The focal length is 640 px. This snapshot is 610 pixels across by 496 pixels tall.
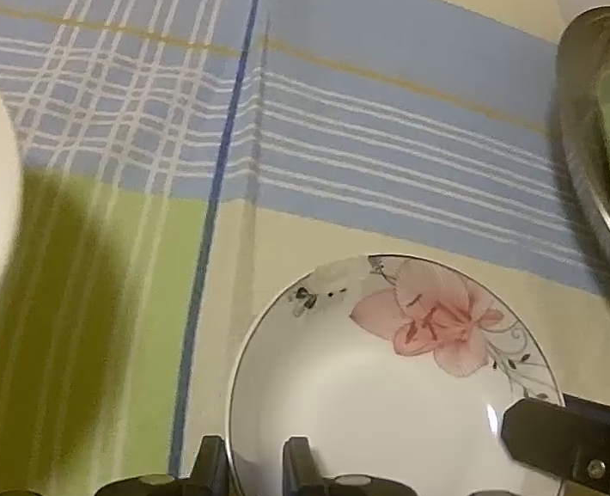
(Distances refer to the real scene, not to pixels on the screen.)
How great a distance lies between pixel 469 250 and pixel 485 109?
0.246ft

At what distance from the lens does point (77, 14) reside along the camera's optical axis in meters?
0.24

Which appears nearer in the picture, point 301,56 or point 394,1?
point 301,56

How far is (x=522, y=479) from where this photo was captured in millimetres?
176

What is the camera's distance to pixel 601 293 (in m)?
0.24

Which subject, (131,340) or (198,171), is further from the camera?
(198,171)

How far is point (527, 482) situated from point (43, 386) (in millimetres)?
147

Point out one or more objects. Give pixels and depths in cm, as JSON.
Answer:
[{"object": "floral dish", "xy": [387, 387], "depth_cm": 18.2}, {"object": "checked tablecloth", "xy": [138, 8], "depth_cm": 25.1}]

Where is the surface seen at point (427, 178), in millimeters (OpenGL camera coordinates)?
(47, 27, -242)

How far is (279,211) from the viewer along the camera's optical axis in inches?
8.60

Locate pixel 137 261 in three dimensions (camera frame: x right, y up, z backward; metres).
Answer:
(-0.053, -0.004, -0.198)

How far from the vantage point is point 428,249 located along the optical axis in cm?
22.6

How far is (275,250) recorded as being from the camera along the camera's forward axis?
0.693 ft

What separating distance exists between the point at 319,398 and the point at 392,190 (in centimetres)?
9.1

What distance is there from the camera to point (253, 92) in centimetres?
24.1

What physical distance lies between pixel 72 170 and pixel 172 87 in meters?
0.05

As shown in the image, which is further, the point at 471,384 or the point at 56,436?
the point at 471,384

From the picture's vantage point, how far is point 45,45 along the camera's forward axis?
229 millimetres
